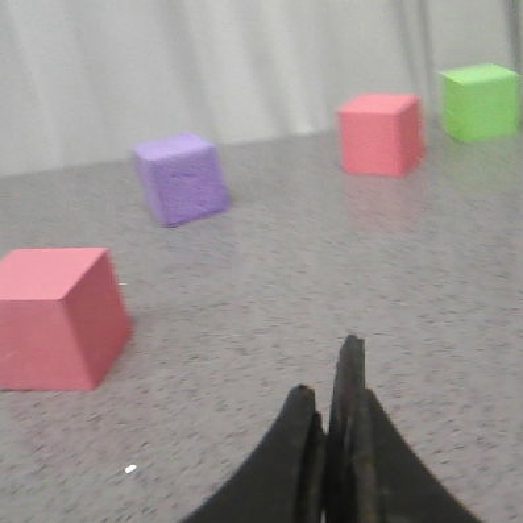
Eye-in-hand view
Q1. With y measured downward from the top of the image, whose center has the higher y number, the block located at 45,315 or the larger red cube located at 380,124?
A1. the block

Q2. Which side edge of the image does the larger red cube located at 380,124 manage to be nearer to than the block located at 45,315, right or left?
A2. right

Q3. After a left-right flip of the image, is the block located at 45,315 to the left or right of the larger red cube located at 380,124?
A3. right

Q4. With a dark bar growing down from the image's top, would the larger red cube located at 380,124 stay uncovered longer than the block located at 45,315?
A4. no

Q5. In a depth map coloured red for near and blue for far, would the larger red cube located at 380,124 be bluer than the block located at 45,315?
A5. yes

